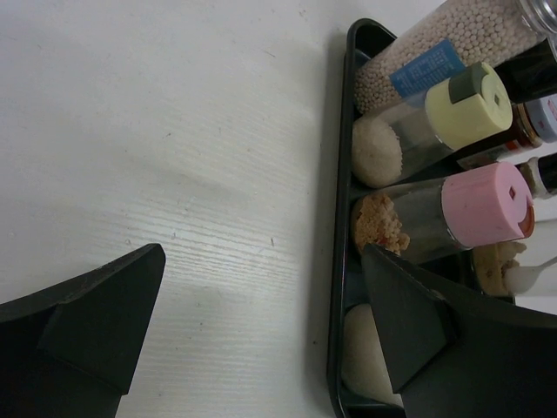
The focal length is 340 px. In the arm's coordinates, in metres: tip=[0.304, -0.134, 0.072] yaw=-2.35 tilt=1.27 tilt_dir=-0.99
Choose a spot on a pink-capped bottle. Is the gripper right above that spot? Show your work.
Pink-capped bottle: pixel (430, 219)
Where the gripper would land: (204, 270)
Gap right in the picture ≈ 0.121 m
Gap up in the picture ≈ 0.032 m
Picture right, in the arm's axes = (cos(yaw), sin(yaw)) = (cos(-2.35), sin(-2.35)) = (-0.703, -0.711)
Picture up, in the arm's axes = (-sin(yaw), cos(yaw)) = (0.711, -0.703)
Move = gap right · picture right + gap up · picture up = 0.121 · (-0.703, -0.711) + 0.032 · (0.711, -0.703) = (-0.062, -0.109) m
Target = tip + move = (0.304, -0.134) + (-0.062, -0.109) = (0.242, -0.243) m
Length of the move = √((-0.062)² + (-0.109)²) = 0.125 m
Lined up (within 0.02 m)? 0.125 ≥ 0.02, so no
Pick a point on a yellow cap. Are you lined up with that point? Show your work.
Yellow cap: pixel (468, 109)
Where the gripper would land: (204, 270)
Gap right in the picture ≈ 0.119 m
Gap up in the picture ≈ 0.094 m
Picture right, in the arm's axes = (cos(yaw), sin(yaw)) = (cos(-2.35), sin(-2.35)) = (-0.703, -0.711)
Picture up, in the arm's axes = (-sin(yaw), cos(yaw)) = (0.711, -0.703)
Move = gap right · picture right + gap up · picture up = 0.119 · (-0.703, -0.711) + 0.094 · (0.711, -0.703) = (-0.017, -0.151) m
Target = tip + move = (0.304, -0.134) + (-0.017, -0.151) = (0.287, -0.285) m
Length of the move = √((-0.017)² + (-0.151)²) = 0.152 m
Lined up (within 0.02 m)? 0.152 ≥ 0.02, so no
